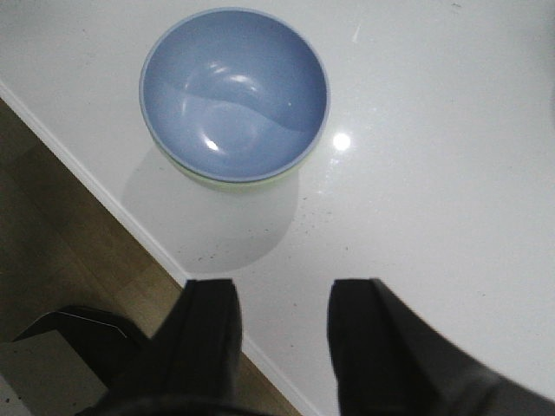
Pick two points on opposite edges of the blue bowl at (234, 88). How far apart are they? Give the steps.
True span: about 13.2 cm
Edge pixels: (144, 65), (320, 124)
Span in pixels = sqrt((320 - 144)^2 + (124 - 65)^2) = 186 px
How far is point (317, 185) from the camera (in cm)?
36.2
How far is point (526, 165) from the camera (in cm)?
38.2
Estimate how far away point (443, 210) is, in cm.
35.9
